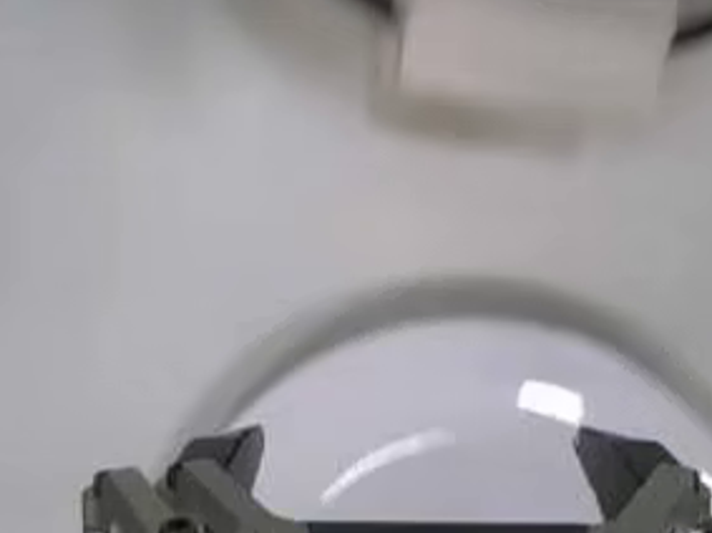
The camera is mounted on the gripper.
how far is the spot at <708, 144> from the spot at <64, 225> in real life 0.343 metres
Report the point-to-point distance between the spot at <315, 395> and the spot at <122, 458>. 0.096 metres
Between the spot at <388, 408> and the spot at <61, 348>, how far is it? 0.159 metres
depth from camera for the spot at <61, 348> 0.404 metres
